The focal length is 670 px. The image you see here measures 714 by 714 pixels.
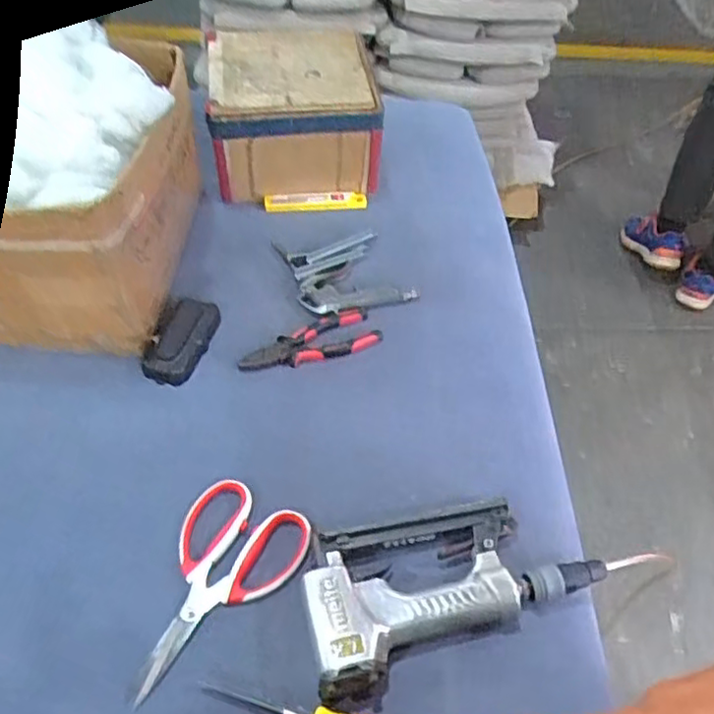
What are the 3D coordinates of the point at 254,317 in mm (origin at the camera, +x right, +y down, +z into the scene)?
(-116, -45, 760)

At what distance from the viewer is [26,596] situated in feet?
1.829

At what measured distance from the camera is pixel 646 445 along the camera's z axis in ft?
5.301

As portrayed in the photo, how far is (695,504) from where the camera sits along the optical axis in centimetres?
156.5

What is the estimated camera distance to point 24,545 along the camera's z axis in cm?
58.5

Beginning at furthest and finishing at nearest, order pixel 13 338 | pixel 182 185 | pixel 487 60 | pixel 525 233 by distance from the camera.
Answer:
pixel 525 233
pixel 487 60
pixel 182 185
pixel 13 338

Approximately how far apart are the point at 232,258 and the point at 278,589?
406 mm

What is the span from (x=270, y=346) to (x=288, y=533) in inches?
8.61

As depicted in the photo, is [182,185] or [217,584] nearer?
[217,584]

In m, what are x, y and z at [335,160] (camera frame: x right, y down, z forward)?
(-0.027, -0.253, 0.870)

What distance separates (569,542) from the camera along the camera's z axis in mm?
606

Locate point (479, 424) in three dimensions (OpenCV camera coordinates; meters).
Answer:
(0.130, 0.071, 0.714)

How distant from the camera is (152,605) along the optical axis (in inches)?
21.57

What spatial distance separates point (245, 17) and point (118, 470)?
4.352 ft

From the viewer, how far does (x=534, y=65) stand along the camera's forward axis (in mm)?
1737

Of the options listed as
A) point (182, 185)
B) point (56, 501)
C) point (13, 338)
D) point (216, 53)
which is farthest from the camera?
point (216, 53)

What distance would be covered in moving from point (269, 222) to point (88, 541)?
0.453 m

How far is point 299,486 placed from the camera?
62.4 centimetres

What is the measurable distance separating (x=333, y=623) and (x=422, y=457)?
0.694 ft

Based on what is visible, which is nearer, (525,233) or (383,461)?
(383,461)

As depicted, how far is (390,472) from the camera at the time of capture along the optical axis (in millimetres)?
659

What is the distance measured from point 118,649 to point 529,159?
77.16 inches

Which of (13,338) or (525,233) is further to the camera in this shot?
(525,233)
